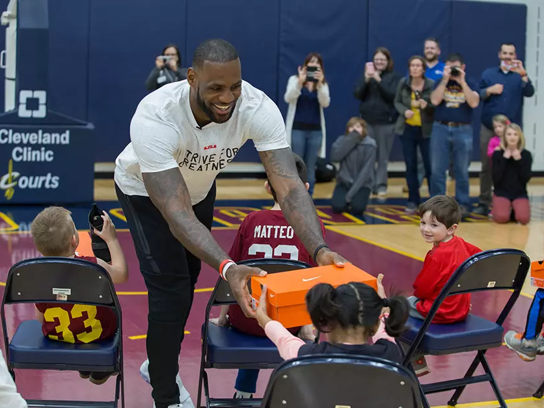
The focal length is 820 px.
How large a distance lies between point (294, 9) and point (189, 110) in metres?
10.3

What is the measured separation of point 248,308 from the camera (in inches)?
115

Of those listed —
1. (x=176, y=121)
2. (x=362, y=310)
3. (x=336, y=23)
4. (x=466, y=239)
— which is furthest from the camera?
(x=336, y=23)

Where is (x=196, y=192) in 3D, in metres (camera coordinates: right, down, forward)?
(-0.34, -0.05, 3.67)

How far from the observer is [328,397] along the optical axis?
96.9 inches

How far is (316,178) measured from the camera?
1297 centimetres

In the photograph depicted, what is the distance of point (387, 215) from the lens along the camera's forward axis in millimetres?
10130

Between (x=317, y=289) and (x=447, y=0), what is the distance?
12.2 metres

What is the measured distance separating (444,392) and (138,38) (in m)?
9.50

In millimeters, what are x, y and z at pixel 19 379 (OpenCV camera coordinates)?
(-1349, 940, 4382)

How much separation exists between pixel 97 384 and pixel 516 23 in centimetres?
1210

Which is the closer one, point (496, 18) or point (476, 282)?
point (476, 282)

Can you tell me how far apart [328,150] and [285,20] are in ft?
7.34

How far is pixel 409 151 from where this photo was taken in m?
10.3

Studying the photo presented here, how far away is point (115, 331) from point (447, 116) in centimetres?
679

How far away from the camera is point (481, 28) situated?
558 inches

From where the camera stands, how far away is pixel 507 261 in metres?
3.83

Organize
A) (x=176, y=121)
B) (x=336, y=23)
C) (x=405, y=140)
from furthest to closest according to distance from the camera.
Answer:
(x=336, y=23), (x=405, y=140), (x=176, y=121)

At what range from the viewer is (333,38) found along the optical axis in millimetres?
13485

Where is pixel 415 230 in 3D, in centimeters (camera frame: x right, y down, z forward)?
(160, 30, 909)

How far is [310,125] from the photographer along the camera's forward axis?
1043 centimetres

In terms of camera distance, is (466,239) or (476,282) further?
(466,239)
